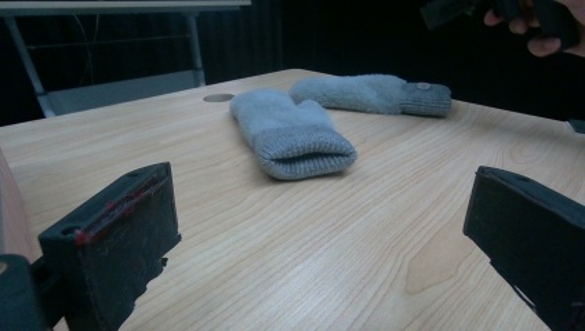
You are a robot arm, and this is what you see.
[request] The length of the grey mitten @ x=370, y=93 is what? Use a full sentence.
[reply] The actual length of the grey mitten @ x=370, y=93 is close to 0.209 m.
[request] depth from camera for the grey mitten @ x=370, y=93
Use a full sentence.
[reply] From the look of it, the grey mitten @ x=370, y=93 is 0.398 m from the camera.
